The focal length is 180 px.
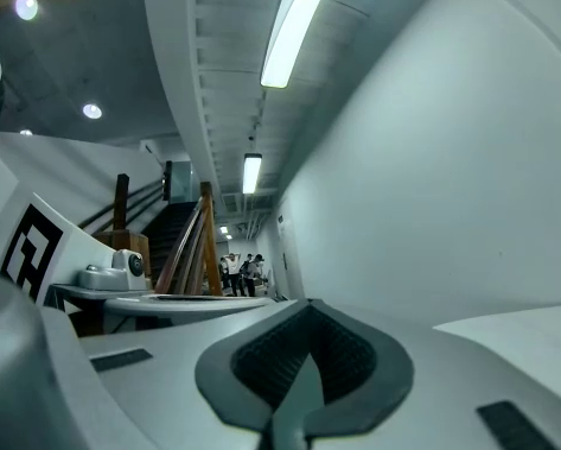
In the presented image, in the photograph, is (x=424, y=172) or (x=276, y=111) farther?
(x=276, y=111)

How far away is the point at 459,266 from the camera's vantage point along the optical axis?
0.517m

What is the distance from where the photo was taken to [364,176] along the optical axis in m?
1.075

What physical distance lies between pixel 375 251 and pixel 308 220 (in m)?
1.103

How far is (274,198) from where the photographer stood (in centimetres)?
366.8

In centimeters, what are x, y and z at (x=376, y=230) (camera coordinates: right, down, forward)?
(61.2, 4.4, 103.9)

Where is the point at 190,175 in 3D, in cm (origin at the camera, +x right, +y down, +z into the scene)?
(-346.6, -183.3, 652.1)

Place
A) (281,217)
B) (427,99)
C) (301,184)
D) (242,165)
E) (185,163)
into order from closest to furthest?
(427,99) < (301,184) < (242,165) < (281,217) < (185,163)

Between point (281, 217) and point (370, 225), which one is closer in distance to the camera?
point (370, 225)

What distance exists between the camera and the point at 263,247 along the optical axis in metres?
4.849

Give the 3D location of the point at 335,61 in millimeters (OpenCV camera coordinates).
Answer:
(388, -1354, 1097)

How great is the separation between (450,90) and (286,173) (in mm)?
2438

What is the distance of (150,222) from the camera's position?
328.1 centimetres

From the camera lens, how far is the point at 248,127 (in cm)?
189.1

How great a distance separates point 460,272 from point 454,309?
0.621 feet

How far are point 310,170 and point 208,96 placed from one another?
1.252m

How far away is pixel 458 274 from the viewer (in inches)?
20.59

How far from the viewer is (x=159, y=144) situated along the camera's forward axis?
16.676 ft

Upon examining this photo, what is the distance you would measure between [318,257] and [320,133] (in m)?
1.324

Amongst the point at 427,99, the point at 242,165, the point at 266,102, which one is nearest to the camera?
the point at 427,99

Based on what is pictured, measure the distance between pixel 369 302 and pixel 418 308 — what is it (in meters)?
0.455

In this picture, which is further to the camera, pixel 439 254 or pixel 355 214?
pixel 355 214

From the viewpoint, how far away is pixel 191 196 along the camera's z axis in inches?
252.22
